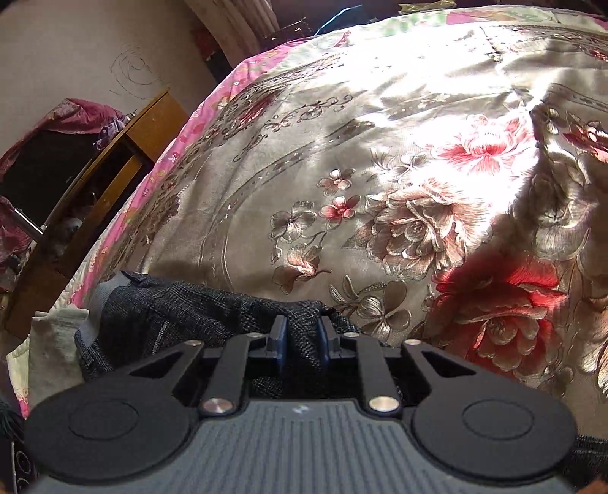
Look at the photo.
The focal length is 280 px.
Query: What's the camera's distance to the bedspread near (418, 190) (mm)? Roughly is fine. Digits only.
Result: 219
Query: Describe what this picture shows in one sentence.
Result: A black and grey gripper is in front of a dark piece of denim-like clothing lying on a silvery floral bedspread, with wooden furniture against the wall at the left.
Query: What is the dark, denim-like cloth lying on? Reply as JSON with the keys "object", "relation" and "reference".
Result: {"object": "dark denim-like cloth", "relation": "on", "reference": "floral bedspread"}
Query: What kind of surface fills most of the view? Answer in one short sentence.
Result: It is a bed covered with a shiny, flower-patterned bedspread.
